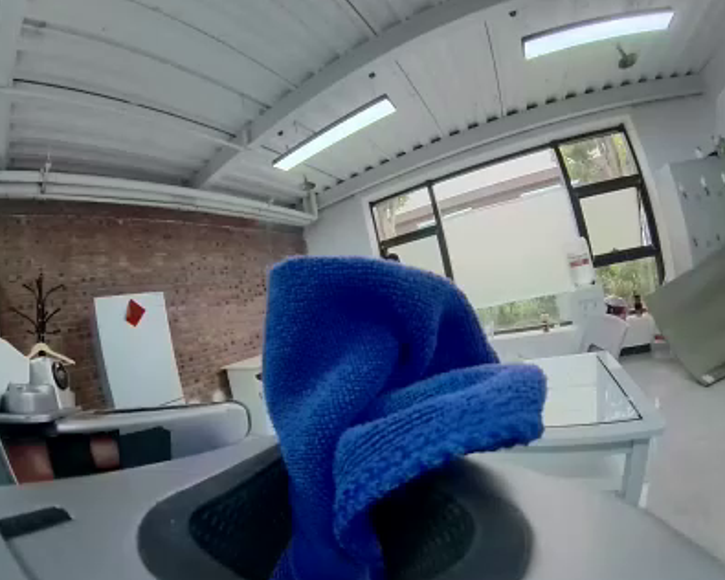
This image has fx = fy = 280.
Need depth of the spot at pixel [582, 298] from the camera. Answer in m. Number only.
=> 2.397
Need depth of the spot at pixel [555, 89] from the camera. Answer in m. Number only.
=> 2.258
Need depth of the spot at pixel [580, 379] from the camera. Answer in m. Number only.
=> 0.736
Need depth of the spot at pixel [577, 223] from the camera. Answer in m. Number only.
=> 2.841
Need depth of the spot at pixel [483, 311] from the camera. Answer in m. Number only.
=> 3.506
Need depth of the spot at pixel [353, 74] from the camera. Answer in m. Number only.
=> 1.663
